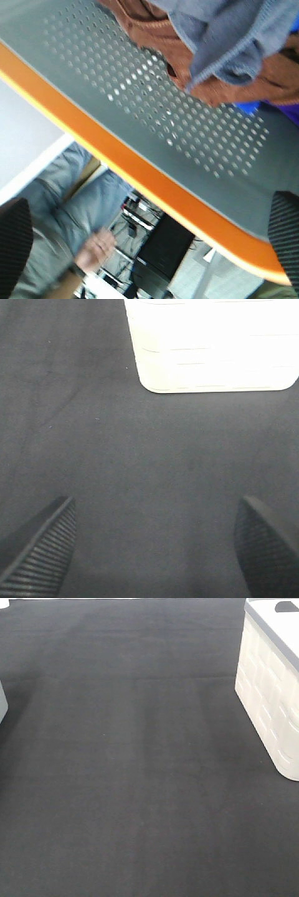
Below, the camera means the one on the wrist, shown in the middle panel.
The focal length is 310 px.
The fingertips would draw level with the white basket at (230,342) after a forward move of 26 centimeters.
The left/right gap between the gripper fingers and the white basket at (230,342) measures 9 centimeters to the right.
